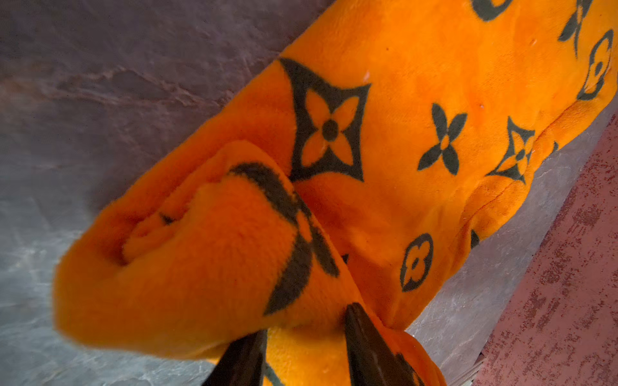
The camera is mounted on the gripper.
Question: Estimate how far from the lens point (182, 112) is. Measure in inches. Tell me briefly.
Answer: Estimated at 3.4 in.

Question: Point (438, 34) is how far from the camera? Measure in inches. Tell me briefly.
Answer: Depth: 4.4 in.

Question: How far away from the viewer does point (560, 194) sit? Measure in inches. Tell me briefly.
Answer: About 16.0 in from the camera.

